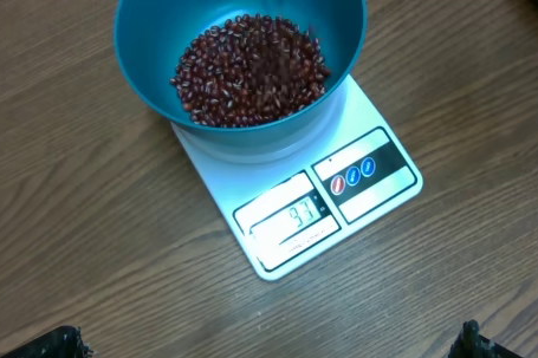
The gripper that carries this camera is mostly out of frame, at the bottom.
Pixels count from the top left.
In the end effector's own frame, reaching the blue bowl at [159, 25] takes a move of 0.086 m to the left, 0.073 m up and 0.253 m forward.
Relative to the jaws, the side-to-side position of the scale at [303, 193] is 0.025 m to the right.
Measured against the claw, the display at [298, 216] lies right.
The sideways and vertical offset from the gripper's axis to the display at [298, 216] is 0.021 m to the right and 0.063 m down.
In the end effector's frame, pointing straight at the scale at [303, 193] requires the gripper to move down.
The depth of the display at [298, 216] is 0.302 m.
